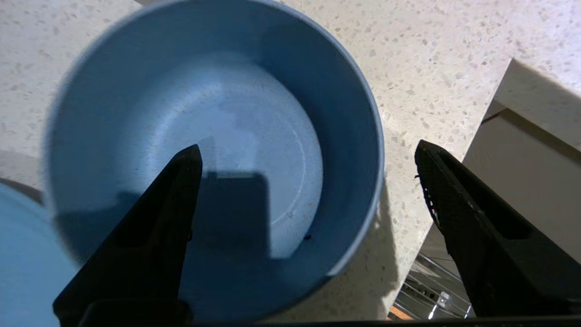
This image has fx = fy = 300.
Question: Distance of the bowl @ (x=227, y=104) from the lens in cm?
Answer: It's 17.4 cm away.

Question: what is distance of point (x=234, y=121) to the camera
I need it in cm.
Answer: Its depth is about 17.3 cm.

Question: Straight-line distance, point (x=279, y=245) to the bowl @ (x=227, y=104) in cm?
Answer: Best guess: 8.6 cm.

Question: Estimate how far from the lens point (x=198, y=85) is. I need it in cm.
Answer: It's roughly 17.1 cm from the lens.

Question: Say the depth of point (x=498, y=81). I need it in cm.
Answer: I'd estimate 18.4 cm.

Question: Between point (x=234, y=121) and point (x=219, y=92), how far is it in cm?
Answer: Roughly 1.9 cm.

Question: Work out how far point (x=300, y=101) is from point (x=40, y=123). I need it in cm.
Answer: Roughly 14.7 cm in a straight line.

